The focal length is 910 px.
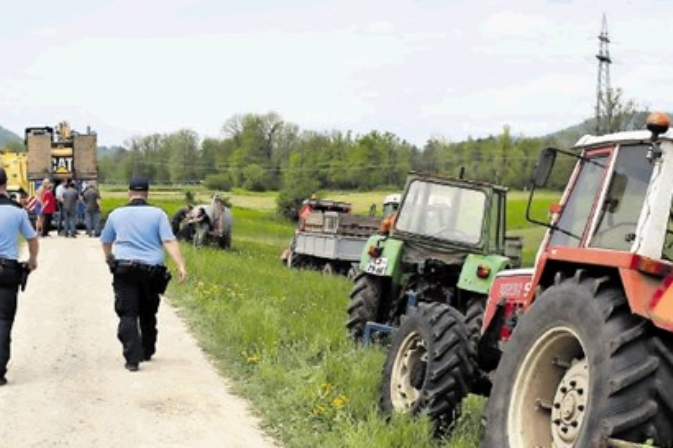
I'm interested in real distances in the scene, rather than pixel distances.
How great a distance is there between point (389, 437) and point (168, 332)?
5.82 metres

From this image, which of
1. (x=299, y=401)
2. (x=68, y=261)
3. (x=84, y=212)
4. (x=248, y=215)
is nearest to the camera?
(x=299, y=401)

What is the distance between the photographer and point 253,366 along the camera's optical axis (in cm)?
896

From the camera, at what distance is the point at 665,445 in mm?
4518

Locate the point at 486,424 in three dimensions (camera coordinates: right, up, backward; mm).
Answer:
(926, -1240, -5656)

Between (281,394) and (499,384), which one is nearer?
(499,384)

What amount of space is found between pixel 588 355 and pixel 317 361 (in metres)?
4.60

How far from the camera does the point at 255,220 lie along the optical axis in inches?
2431

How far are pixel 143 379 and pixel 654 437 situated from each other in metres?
5.15

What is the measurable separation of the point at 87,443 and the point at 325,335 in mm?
4187

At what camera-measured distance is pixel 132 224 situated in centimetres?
906

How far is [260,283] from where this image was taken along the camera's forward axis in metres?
16.1

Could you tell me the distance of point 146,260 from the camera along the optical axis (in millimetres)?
9050

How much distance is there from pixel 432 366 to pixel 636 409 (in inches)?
83.3

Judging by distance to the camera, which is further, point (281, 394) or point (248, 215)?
point (248, 215)

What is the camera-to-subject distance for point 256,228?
53.6 meters

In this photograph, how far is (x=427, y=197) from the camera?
10.7 m

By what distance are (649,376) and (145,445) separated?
136 inches

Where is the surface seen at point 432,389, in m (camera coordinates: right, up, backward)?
(0.67, -1.17, -6.42)

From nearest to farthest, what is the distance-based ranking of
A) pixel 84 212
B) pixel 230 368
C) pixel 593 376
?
1. pixel 593 376
2. pixel 230 368
3. pixel 84 212

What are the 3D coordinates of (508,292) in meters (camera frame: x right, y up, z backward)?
(1.31, -0.53, -7.07)

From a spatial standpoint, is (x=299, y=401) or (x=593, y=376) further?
(x=299, y=401)

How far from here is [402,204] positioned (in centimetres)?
1077
